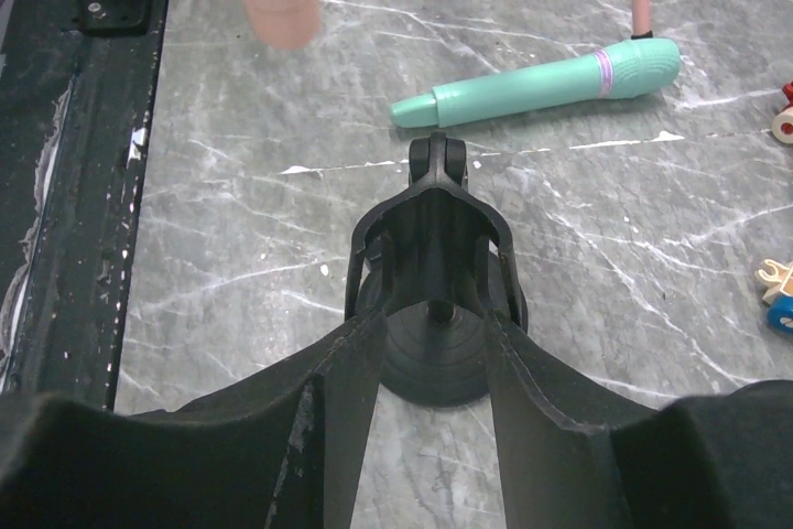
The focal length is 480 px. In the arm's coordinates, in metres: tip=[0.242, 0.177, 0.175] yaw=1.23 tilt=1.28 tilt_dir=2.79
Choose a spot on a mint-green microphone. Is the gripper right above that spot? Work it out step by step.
Mint-green microphone: pixel (545, 86)
Where the gripper would land: (428, 395)
Gap right in the image ≈ 0.087 m
Gap up in the image ≈ 0.231 m
Image right, in the arm's axes = (cos(yaw), sin(yaw)) = (cos(1.23), sin(1.23)) = (0.334, 0.942)
Image up, in the arm's axes = (-sin(yaw), cos(yaw)) = (-0.942, 0.334)
Move = gap right · image right + gap up · image up = 0.087 · (0.334, 0.942) + 0.231 · (-0.942, 0.334) = (-0.189, 0.159) m
Target = tip + move = (0.242, 0.177) + (-0.189, 0.159) = (0.053, 0.336) m
Length of the move = √((-0.189)² + 0.159²) = 0.247 m
Lined up (within 0.02 m)? 0.247 ≥ 0.02, so no
